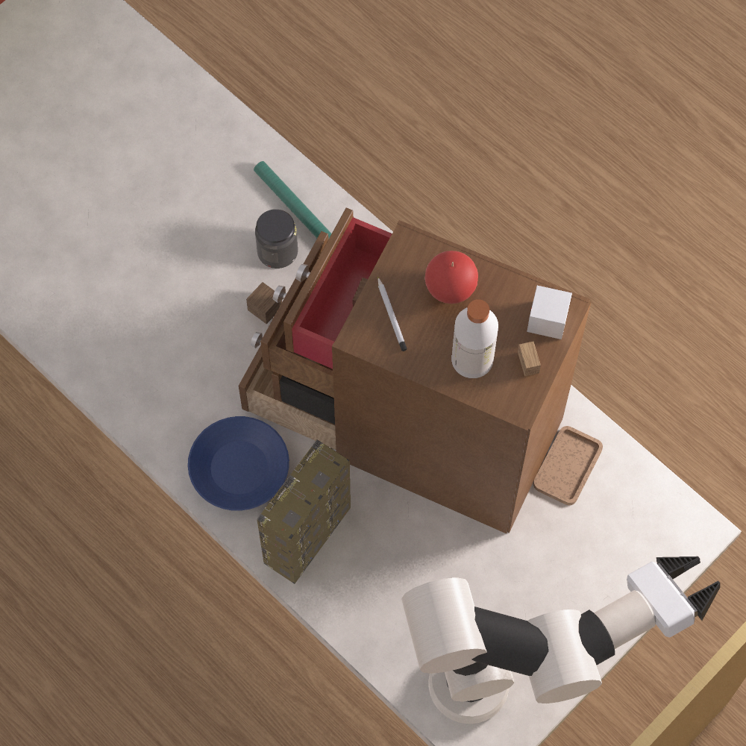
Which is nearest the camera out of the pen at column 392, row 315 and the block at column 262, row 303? pen
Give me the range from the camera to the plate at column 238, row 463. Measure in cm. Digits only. 308
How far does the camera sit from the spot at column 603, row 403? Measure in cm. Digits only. 395
